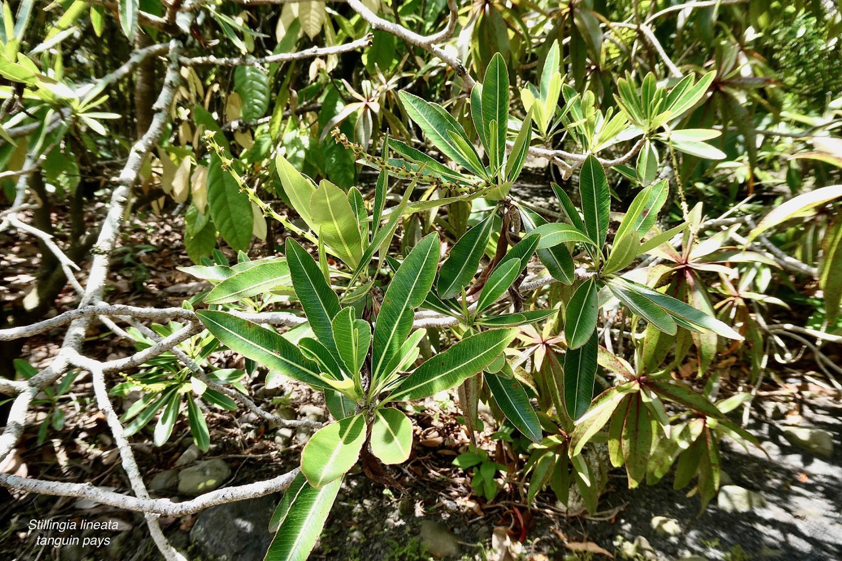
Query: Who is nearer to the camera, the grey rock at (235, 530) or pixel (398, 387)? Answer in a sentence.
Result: Checking the grey rock at (235, 530) against pixel (398, 387), the one with less depth is pixel (398, 387).
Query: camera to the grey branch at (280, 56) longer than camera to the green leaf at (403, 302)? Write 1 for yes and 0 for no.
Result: 1
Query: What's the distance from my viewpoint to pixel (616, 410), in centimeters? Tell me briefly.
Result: From the lens, pixel (616, 410) is about 65.0cm away.
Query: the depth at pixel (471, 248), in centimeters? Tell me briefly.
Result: Along the camera's viewing axis, pixel (471, 248) is 45.7cm out.
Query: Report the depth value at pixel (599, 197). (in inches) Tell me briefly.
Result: The distance between the lens and pixel (599, 197) is 18.9in.
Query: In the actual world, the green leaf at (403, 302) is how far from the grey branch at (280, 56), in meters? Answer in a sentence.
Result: The distance from the green leaf at (403, 302) to the grey branch at (280, 56) is 0.463m.
